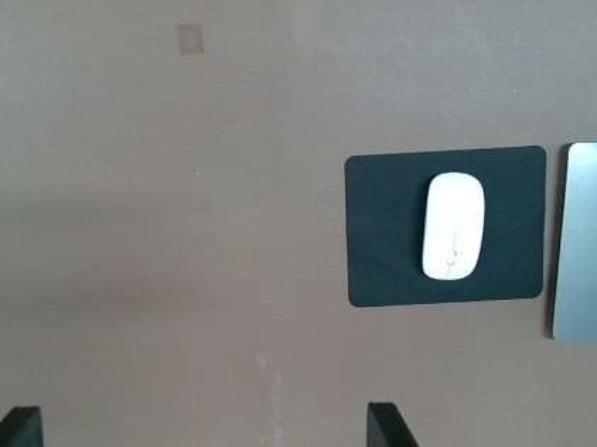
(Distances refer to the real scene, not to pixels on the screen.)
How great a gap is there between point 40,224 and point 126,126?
140 millimetres

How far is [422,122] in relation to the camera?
569 mm

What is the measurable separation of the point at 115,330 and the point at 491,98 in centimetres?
46.3

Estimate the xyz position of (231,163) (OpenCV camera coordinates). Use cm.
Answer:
(-7.0, -6.2, 56.0)

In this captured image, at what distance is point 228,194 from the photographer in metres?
0.566

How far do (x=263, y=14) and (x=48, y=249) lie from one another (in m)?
0.331

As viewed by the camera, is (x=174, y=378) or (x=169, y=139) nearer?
(x=169, y=139)

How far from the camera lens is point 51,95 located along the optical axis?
53.1 cm

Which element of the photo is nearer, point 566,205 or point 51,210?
point 51,210

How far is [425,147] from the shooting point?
574mm

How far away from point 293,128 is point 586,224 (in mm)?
321

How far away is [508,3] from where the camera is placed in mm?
553

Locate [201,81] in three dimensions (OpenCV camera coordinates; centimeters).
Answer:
(-9.8, -14.3, 54.1)

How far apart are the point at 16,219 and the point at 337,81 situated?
36.5cm

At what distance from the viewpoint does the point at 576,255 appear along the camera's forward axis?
1.989ft

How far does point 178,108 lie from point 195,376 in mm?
293

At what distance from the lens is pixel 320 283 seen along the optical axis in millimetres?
593

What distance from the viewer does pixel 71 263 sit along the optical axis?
0.566 m

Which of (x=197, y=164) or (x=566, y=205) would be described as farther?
(x=566, y=205)

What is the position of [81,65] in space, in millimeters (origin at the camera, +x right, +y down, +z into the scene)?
(-219, -159, 528)

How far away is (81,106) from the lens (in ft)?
1.758
